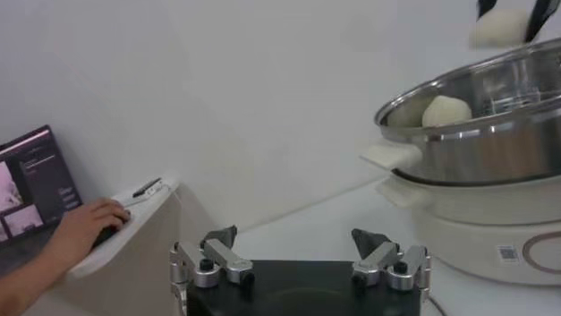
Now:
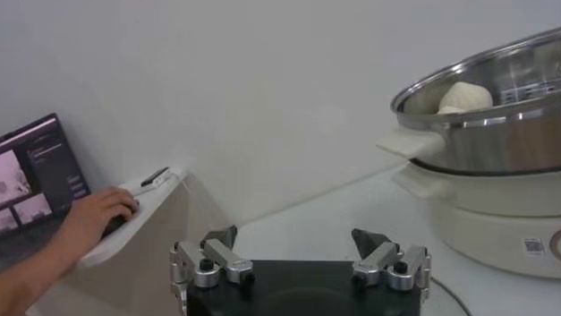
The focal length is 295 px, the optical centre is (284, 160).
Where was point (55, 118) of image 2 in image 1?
[49, 130]
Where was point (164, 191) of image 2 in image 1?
[155, 201]
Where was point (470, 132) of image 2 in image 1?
[447, 145]
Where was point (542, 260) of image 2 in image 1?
[517, 268]
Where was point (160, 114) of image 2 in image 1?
[153, 126]
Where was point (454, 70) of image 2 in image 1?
[434, 84]
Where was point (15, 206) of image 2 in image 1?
[6, 217]
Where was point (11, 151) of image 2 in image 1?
[3, 163]
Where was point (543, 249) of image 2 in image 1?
[517, 256]
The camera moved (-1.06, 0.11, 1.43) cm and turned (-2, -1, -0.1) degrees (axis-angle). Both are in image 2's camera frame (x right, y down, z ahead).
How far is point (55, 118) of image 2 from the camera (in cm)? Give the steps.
In image 1: (49, 130)
Lens distortion: small
Without the rotation = (49, 130) rotated by (2, 1, 0.1) degrees = (56, 120)
Parallax in y = 120 − 118 = 2 px, too small to triangulate
Depth ≈ 70.0 cm
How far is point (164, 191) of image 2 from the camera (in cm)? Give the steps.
In image 1: (155, 201)
Lens distortion: small
Without the rotation = (155, 201) rotated by (2, 1, 0.1) degrees = (162, 190)
Parallax in x = 162 − 164 = -2 px, too small to triangulate
Depth ≈ 62.9 cm
